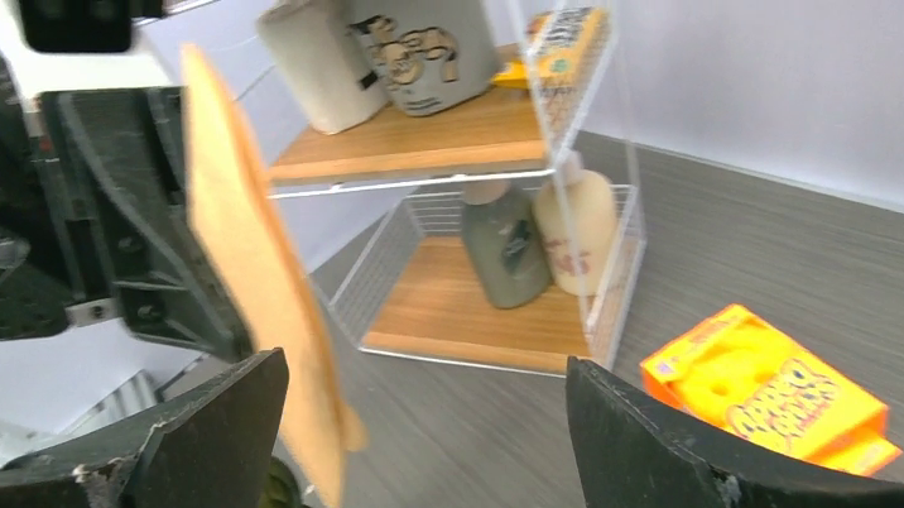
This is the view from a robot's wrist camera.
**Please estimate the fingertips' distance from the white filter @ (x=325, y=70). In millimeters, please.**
409mm

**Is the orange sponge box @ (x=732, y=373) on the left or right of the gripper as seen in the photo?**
right

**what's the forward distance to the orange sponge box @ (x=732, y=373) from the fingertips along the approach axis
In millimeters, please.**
155mm

